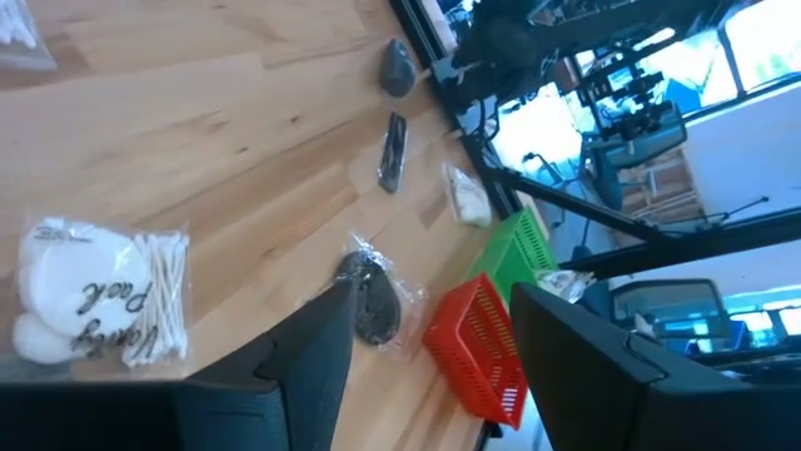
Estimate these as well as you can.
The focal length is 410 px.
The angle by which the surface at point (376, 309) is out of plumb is 87 degrees.
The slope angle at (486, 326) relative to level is 79 degrees.
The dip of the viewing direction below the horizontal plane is 37 degrees.
